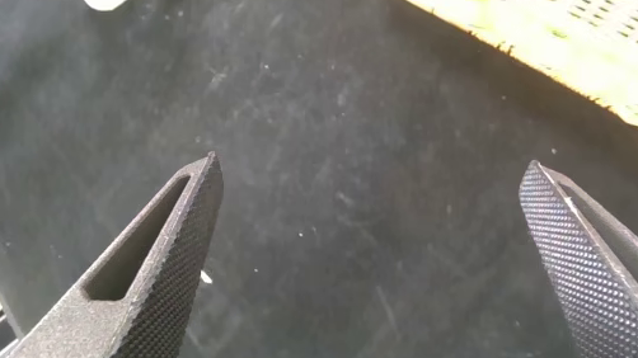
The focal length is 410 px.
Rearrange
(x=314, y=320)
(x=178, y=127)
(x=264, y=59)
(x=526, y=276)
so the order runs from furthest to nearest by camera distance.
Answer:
1. (x=178, y=127)
2. (x=264, y=59)
3. (x=314, y=320)
4. (x=526, y=276)

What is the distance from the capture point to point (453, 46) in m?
0.284

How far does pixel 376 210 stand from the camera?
0.940ft

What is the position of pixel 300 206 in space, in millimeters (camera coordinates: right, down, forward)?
(-13, 21, 313)

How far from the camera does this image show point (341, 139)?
308 millimetres

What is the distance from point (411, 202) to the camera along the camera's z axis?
27.7 cm

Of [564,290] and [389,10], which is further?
[389,10]

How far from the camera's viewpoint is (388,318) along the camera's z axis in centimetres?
27.0

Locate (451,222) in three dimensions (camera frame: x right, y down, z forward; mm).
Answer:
(86, 29, 263)

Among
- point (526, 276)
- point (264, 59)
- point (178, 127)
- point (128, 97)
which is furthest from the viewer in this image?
point (128, 97)

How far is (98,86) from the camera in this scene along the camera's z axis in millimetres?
433

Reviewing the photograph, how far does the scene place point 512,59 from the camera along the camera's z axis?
10.40 inches

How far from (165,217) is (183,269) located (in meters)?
0.015

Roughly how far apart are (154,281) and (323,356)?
22.7 cm

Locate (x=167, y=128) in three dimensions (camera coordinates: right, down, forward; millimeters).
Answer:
(-138, -45, 384)

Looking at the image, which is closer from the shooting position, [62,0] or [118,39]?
[118,39]

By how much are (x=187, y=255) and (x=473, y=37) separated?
0.251 meters

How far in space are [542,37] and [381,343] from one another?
0.683 ft

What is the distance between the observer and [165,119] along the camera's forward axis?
1.270ft

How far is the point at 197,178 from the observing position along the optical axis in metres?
0.119

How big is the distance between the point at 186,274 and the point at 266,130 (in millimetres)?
244

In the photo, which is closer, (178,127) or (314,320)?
(314,320)

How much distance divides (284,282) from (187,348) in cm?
10.5
